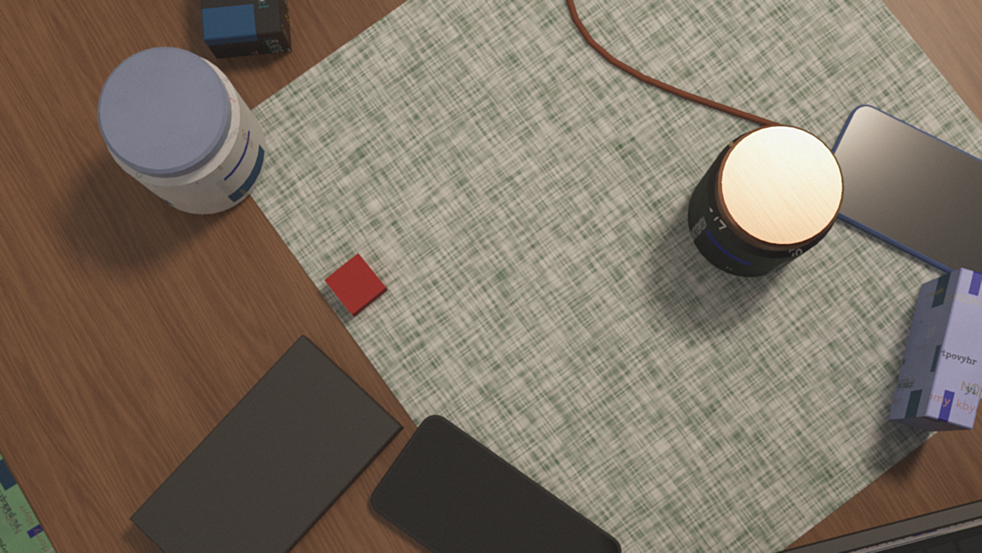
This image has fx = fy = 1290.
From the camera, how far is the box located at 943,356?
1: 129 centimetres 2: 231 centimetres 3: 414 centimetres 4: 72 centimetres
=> 4
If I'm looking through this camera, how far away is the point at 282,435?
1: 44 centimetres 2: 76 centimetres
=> 2
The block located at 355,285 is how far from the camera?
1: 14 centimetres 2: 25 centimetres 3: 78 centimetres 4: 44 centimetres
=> 3
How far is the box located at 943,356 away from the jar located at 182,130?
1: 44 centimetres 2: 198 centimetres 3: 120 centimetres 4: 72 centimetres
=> 1
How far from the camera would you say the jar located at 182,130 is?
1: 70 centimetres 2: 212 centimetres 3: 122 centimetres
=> 1
